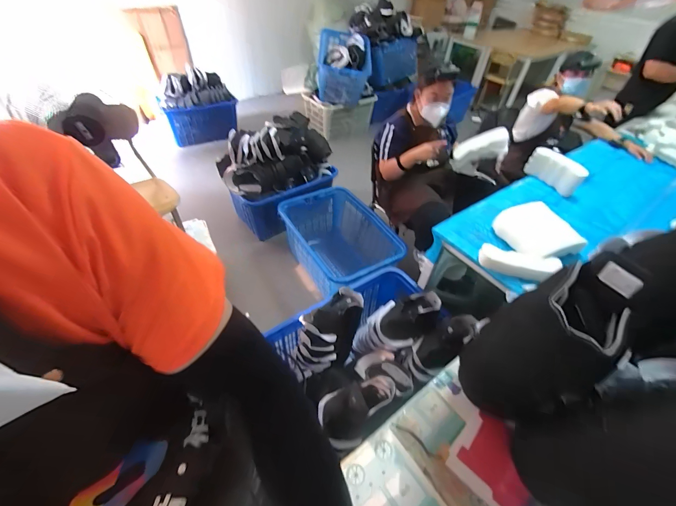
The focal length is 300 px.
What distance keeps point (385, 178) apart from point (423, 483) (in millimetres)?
1387

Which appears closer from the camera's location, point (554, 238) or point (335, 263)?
point (554, 238)

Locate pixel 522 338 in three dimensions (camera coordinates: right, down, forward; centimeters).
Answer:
(44.7, 20.8, 73.6)

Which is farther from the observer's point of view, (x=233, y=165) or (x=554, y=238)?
(x=233, y=165)

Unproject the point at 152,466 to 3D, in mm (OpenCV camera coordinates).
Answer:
(-177, 204, 290)

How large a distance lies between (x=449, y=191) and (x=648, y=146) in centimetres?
130.0

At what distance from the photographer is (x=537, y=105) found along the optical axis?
1.823 meters

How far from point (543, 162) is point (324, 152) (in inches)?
49.42

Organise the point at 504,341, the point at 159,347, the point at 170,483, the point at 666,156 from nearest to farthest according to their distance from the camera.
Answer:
the point at 159,347 → the point at 170,483 → the point at 504,341 → the point at 666,156

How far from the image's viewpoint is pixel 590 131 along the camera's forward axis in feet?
7.001

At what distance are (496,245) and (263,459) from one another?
3.677ft

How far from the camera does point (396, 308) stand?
1.338 m

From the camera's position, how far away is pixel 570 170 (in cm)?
141.6

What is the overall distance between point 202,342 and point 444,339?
109.1cm

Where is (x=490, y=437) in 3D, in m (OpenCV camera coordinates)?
(0.361, 0.437, 0.718)

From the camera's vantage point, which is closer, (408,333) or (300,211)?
(408,333)

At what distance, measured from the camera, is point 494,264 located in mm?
1077

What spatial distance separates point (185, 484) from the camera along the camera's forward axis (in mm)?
319

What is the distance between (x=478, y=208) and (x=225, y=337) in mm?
1301

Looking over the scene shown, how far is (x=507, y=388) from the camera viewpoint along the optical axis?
741mm

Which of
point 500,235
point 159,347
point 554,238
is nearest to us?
point 159,347

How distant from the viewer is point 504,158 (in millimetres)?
2123

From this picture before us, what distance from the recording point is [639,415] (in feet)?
1.352
